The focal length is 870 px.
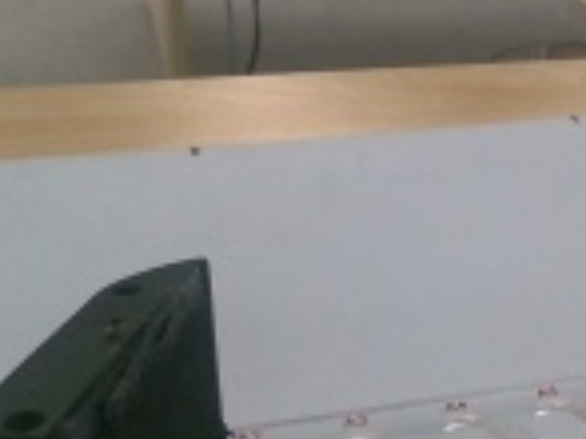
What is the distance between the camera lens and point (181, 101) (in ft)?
1.59

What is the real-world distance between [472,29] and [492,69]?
1649 mm

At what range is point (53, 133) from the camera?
0.45 metres

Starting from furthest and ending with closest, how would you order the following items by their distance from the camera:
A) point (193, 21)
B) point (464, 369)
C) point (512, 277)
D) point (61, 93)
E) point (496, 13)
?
point (496, 13)
point (193, 21)
point (61, 93)
point (512, 277)
point (464, 369)

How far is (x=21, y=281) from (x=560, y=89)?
1.108 feet

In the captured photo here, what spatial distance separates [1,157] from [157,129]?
0.241 feet

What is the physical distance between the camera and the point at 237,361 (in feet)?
1.00

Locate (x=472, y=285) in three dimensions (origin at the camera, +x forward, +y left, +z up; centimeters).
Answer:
(34.2, -7.2, -2.6)

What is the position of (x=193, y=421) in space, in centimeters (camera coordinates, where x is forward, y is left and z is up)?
(8.7, 1.0, -2.0)

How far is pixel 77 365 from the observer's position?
0.07m

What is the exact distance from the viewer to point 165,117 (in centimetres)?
47.2

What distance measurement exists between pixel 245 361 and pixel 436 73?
0.28m

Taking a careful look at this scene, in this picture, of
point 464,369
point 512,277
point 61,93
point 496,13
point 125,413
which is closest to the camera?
point 125,413

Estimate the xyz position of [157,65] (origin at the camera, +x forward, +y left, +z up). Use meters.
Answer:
(1.924, 0.272, 0.317)

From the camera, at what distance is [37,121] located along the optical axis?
461 mm

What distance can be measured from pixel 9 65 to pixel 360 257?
168.0 cm

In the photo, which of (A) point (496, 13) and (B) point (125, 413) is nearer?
(B) point (125, 413)

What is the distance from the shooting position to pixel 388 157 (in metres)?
0.41

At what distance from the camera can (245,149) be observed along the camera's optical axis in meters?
0.41

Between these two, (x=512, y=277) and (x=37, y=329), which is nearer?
(x=37, y=329)

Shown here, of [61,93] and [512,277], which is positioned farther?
[61,93]

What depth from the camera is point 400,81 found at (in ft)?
1.69

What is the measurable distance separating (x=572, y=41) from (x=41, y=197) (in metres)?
1.94
